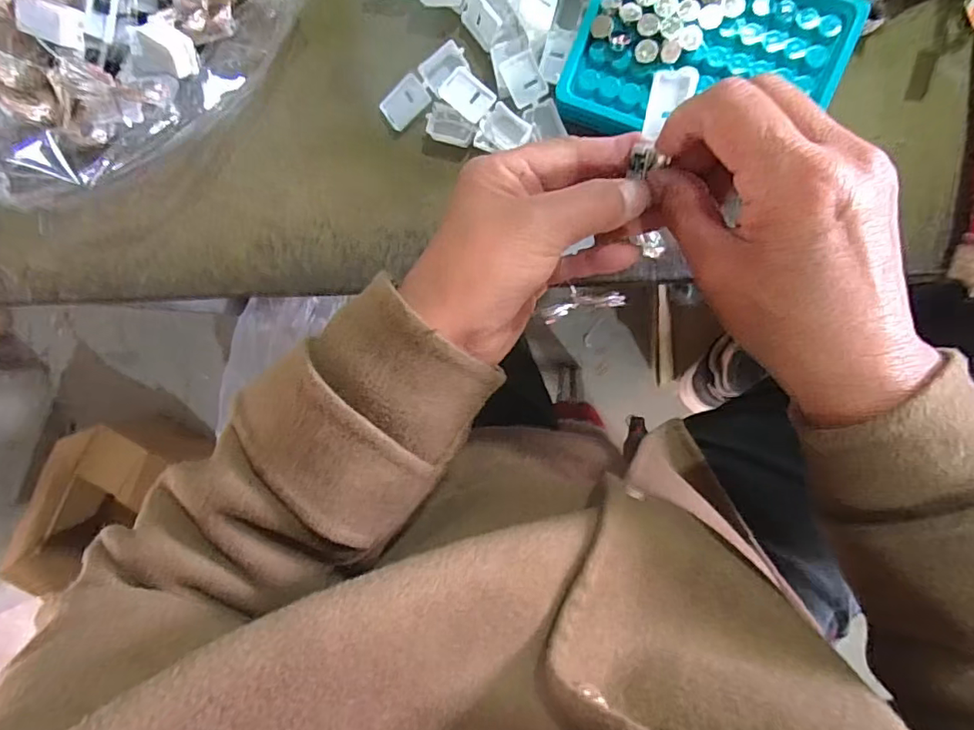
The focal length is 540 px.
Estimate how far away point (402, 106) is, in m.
0.305
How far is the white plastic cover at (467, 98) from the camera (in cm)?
29.6
